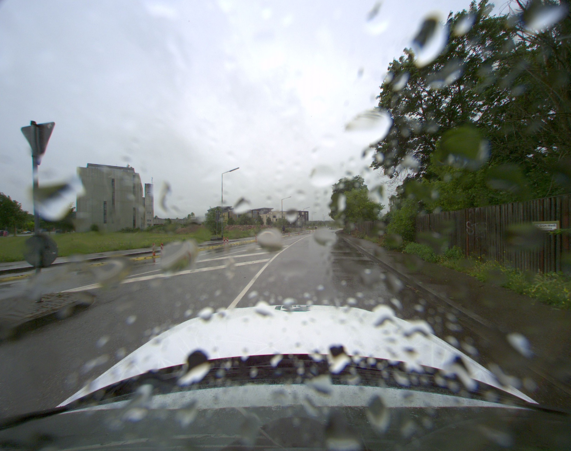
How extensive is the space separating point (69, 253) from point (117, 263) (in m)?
5.77

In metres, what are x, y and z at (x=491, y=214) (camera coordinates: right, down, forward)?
(6.08, -0.28, 6.43)

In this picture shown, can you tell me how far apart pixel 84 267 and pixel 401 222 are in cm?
1508

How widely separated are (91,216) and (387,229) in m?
100

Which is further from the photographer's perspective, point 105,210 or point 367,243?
point 105,210

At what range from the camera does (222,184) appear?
1066 inches

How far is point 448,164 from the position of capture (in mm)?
11819

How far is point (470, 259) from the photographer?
7.09 metres

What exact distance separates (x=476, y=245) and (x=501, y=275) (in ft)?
7.29

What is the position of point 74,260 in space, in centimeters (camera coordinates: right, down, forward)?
(-1057, 176, 1052)

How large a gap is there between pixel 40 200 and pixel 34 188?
9.5 inches

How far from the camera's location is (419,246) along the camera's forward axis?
989 cm

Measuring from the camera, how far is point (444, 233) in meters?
9.05

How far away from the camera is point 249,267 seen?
8.00 m

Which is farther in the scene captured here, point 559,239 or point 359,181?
point 359,181

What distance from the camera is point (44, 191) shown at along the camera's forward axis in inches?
157

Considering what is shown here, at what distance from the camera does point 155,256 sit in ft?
38.6

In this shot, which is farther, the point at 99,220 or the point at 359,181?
the point at 99,220

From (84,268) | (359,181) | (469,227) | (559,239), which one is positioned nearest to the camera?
(559,239)

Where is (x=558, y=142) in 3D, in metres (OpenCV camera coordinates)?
(6.36, -1.90, 5.05)

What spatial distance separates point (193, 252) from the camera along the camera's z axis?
46.2 ft

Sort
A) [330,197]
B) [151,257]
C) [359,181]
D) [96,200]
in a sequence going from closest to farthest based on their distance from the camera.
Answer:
[151,257]
[359,181]
[330,197]
[96,200]

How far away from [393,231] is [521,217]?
754 centimetres
